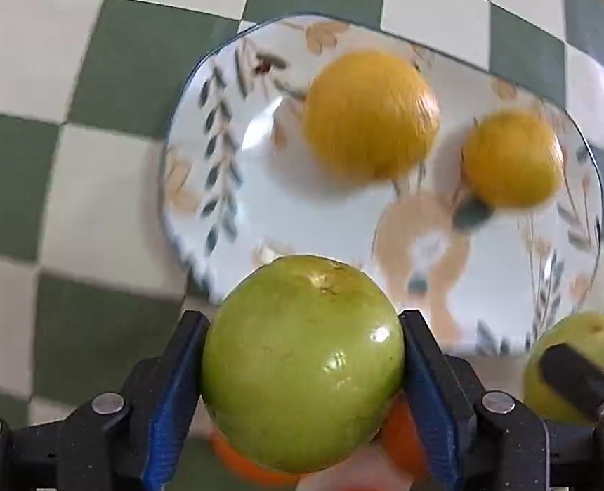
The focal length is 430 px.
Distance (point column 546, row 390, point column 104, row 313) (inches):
8.3
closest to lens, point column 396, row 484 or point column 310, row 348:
point column 310, row 348
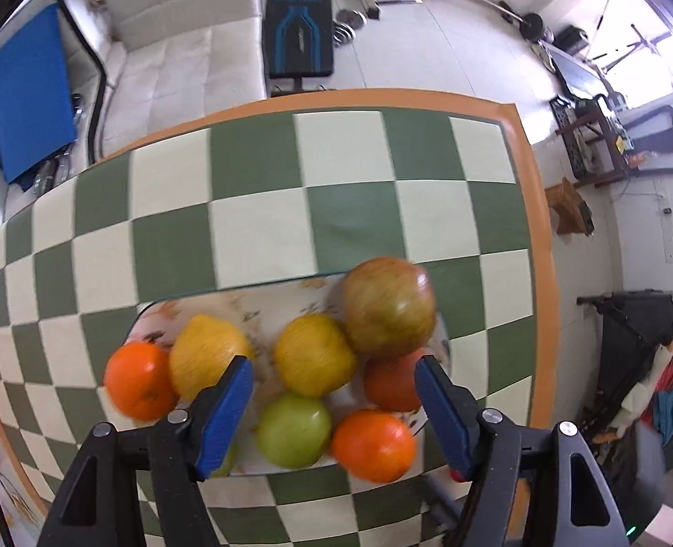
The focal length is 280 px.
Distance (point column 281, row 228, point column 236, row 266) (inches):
1.9
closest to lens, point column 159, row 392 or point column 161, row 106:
point column 159, row 392
